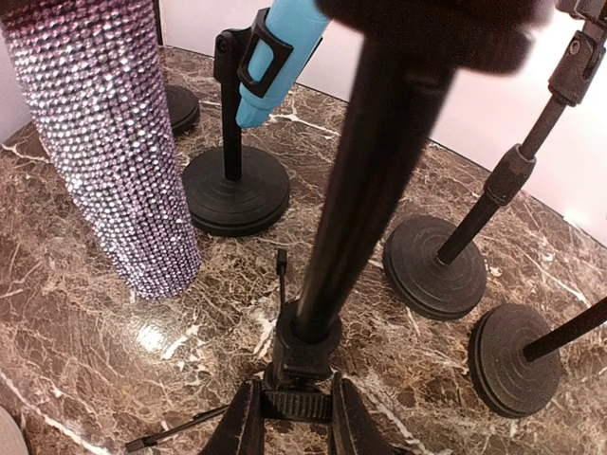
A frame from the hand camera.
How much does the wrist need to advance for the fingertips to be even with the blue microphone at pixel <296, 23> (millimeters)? About 115 millimeters.
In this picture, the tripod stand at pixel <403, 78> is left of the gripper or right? Confirmed: right.
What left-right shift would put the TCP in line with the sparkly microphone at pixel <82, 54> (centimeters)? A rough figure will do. I'd say 4 centimeters to the left.
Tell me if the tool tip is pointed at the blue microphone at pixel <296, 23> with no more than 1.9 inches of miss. no
